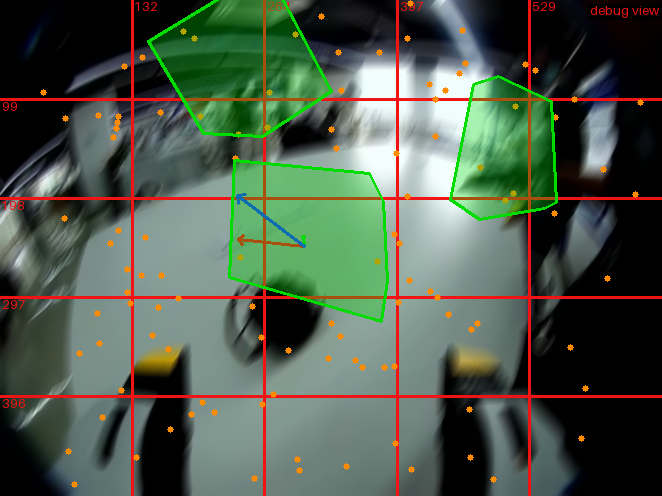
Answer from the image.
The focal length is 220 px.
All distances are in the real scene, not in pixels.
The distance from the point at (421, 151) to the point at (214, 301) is 167 centimetres.
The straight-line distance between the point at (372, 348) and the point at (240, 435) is 20 centimetres.
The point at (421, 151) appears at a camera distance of 148 centimetres.
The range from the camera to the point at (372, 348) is 27 centimetres.
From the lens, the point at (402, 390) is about 22 centimetres away.
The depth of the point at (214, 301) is 33 centimetres.
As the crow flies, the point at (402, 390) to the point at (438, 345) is 9 centimetres.
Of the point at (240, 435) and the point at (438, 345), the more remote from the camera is the point at (438, 345).
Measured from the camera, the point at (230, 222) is 54 centimetres away.
